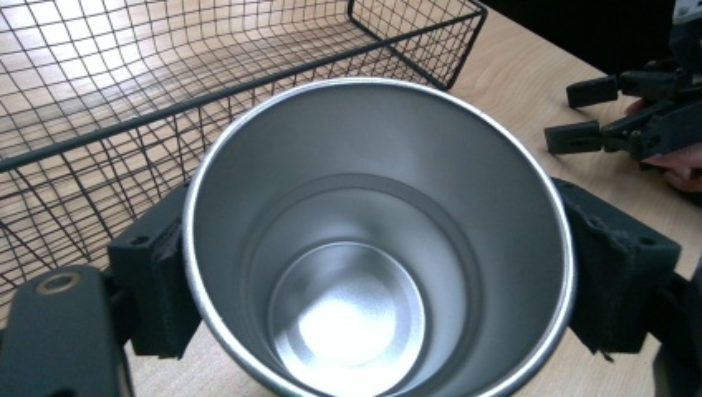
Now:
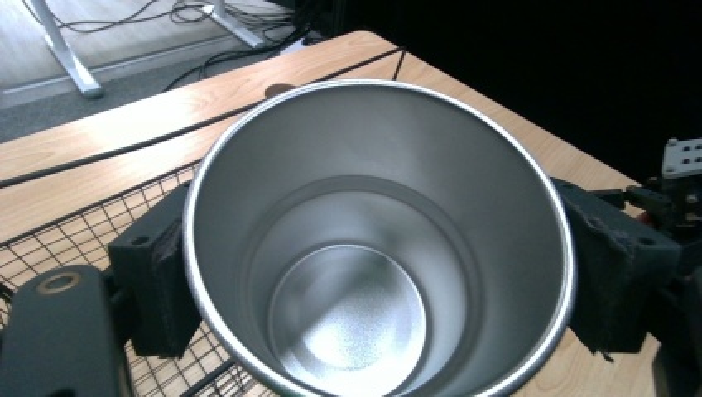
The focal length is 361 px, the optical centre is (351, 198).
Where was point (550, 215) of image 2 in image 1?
on the gripper
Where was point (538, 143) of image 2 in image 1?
[527, 43]
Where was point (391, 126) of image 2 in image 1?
moved
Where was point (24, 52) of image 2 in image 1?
out of view
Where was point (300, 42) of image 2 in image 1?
out of view
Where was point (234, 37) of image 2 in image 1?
out of view
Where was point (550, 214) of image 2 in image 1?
on the gripper
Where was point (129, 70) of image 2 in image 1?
out of view
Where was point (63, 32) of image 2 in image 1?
out of view
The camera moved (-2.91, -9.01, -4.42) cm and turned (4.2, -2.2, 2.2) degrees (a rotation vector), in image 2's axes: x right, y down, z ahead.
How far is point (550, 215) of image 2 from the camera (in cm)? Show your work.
Same point in image 1: it moves with the camera, so can't triangulate
Depth by eye ≈ 7.5 cm
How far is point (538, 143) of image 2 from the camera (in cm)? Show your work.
Same point in image 1: (527, 43)
Lens distortion: small
Corrected for the turn = (527, 43) rotated by (-4.2, 2.2, -2.2) degrees = (533, 64)
Disparity in y = 64 - 143 = -79 px
Pixels from centre = 64 - 198 = -134 px
Depth = (focal length × move down - pixels from centre × move ahead) / disparity = (361 × (-9.01) - (-134) × (-4.42)) / (-79) = (-3252.61 - 592.28) / (-79) = -3844.89 / (-79) = 48.7 cm
